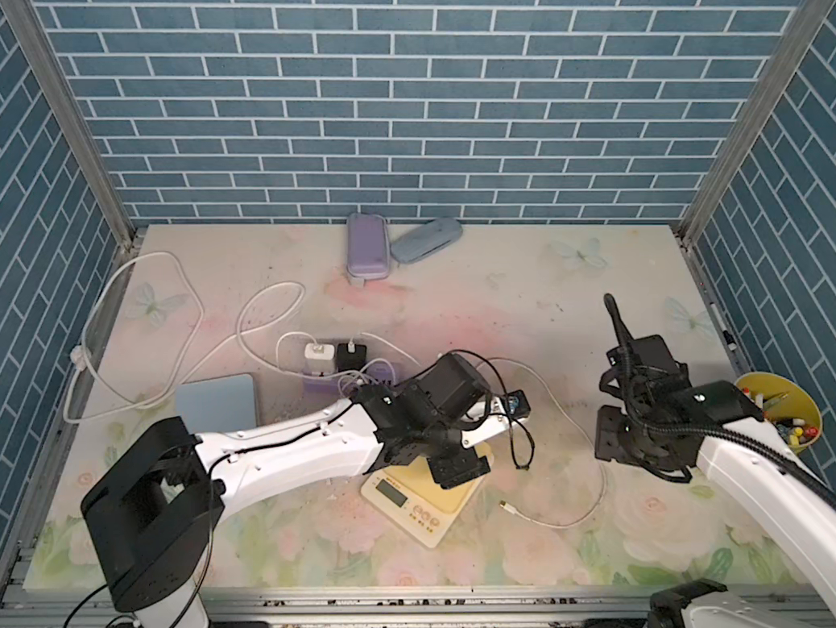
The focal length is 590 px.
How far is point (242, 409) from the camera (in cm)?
95.5
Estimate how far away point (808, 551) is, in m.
0.468
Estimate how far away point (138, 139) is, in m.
1.098
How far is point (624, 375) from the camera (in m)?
0.671
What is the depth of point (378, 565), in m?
0.823
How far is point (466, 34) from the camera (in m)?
0.949
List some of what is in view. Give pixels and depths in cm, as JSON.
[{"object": "coiled white usb cable", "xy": [316, 345], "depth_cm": 92.3}, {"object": "black charger adapter", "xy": [347, 361], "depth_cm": 95.0}, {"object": "grey blue case", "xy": [435, 236], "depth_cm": 119.8}, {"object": "purple case", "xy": [368, 248], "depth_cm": 117.6}, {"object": "power strip white cord", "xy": [187, 367], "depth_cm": 101.7}]
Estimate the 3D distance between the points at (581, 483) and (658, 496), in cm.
11.3
